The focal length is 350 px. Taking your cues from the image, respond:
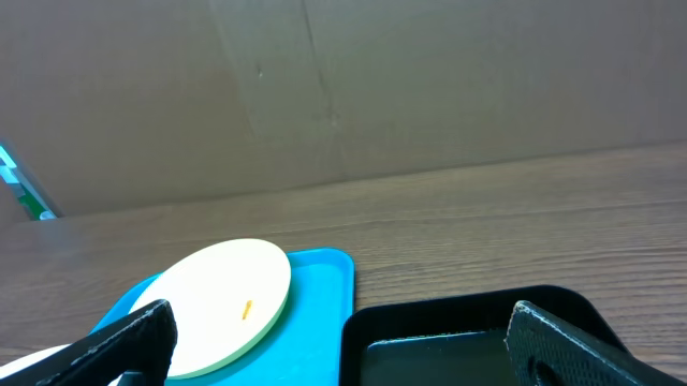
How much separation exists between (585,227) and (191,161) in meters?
0.67

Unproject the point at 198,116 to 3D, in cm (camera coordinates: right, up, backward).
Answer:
(-26.9, 14.3, -65.7)

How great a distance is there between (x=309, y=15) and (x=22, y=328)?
599 millimetres

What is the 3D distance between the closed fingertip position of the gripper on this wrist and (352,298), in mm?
269

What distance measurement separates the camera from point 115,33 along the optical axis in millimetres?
608

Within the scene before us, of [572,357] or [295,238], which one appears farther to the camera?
[295,238]

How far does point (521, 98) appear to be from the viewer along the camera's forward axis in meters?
0.54

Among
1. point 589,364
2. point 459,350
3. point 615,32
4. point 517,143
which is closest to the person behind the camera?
point 589,364

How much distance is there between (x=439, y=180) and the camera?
58.2cm

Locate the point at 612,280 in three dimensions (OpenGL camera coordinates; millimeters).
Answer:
(252, -82, -319)

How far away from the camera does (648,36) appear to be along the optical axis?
0.47 meters

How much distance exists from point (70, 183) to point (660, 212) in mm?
1080

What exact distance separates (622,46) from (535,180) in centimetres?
21.9

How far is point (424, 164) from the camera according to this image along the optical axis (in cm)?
62.6

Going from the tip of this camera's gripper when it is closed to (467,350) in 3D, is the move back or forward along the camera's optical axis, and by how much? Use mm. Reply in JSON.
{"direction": "forward", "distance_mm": 190}

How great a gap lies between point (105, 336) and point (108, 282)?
0.55 m

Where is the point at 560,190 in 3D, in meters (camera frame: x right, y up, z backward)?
(0.303, 0.002, -0.475)

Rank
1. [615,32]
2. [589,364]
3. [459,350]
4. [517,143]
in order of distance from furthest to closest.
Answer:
[517,143] → [615,32] → [459,350] → [589,364]

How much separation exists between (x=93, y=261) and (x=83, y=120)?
31.2 centimetres

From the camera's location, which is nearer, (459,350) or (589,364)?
(589,364)

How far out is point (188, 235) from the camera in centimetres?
60.7

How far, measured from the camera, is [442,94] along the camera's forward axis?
1.842 feet

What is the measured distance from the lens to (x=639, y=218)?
15.25 inches

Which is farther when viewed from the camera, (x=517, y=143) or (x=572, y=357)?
(x=517, y=143)

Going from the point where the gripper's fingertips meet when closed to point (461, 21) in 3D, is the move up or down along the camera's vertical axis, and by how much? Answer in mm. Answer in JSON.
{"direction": "up", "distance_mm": 284}

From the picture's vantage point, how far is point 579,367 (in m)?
0.07

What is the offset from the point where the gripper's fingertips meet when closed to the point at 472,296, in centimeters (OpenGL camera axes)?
(11.1, -5.3, -19.4)
